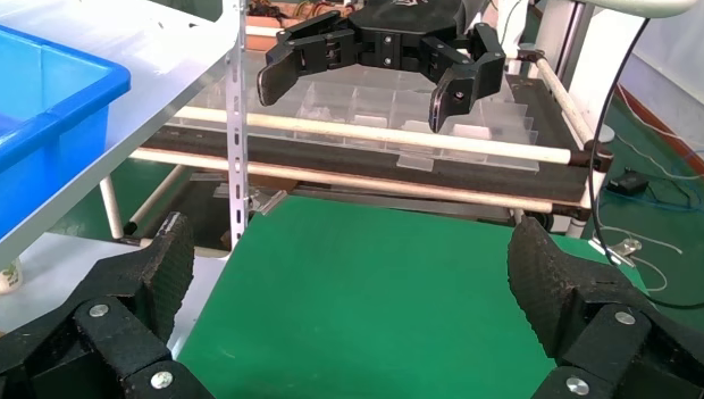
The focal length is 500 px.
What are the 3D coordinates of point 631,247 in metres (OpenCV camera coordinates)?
(1.197, 0.206, 2.168)

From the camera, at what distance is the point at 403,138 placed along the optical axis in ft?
3.246

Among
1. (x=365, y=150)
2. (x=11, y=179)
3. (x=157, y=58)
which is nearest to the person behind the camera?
(x=11, y=179)

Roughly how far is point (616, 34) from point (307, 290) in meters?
1.421

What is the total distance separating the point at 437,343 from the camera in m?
0.647

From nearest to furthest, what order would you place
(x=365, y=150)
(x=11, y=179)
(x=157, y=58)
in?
(x=11, y=179)
(x=157, y=58)
(x=365, y=150)

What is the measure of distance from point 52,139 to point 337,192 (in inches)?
30.66

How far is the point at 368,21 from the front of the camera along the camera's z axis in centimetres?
33.3

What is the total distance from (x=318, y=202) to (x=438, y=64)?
60.2 centimetres

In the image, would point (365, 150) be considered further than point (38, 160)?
Yes

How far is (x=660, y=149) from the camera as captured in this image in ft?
10.110

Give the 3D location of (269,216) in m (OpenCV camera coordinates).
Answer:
(-0.143, 0.030, 0.848)

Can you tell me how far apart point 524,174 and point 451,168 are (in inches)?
5.63

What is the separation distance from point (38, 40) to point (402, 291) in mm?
543

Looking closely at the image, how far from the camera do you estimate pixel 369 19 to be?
0.333 metres

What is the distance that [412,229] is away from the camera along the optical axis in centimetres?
85.5

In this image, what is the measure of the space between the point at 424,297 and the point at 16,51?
0.564 meters

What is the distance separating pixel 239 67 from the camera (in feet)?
2.057

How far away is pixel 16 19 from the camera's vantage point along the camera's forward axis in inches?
21.55

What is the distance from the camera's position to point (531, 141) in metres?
1.040

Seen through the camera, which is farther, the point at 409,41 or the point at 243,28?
the point at 243,28

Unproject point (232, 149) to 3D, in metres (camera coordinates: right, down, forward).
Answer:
(-0.175, -0.072, 0.710)

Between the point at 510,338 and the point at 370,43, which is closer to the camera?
the point at 370,43
